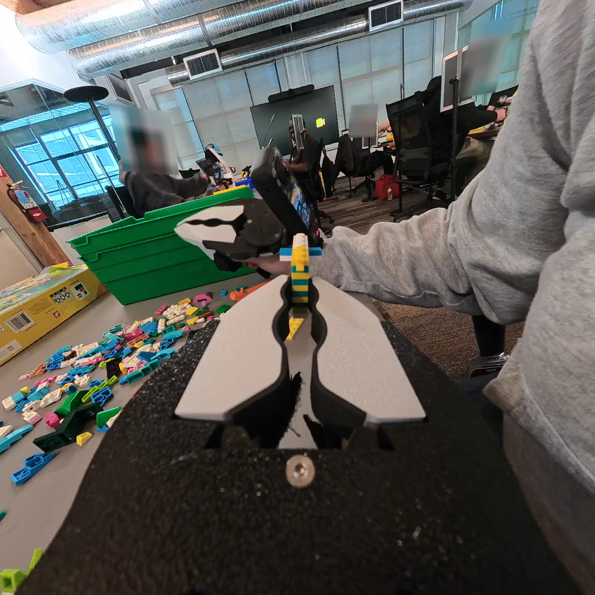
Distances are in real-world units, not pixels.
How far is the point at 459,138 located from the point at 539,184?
7.980 ft

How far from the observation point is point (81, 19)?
311.4cm

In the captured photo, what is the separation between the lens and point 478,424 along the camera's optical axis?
0.062 meters

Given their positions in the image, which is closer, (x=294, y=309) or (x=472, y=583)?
(x=472, y=583)

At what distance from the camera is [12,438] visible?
0.728 ft

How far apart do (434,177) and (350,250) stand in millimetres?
2425

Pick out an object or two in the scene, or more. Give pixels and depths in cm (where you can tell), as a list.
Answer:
- green bins (154, 254): 40.8 cm
- yellow plate (295, 328)
- yellow box (41, 306): 42.2 cm
- grey table (41, 502): 17.3 cm
- grey sleeve (418, 257): 28.7 cm

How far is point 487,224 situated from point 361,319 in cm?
21.4

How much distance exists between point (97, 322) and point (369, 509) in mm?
512

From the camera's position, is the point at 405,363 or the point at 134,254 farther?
the point at 134,254

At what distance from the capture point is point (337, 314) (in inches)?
3.87

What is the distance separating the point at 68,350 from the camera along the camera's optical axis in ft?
1.130

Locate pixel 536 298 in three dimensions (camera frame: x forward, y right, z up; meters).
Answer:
(0.162, 0.155, -0.001)

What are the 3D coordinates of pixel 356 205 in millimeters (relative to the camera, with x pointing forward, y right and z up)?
(3876, 921, 1432)

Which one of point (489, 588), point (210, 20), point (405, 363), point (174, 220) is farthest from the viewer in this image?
point (210, 20)

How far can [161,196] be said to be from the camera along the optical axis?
56.70 inches

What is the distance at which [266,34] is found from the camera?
177.15 inches

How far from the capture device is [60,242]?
141.35 inches
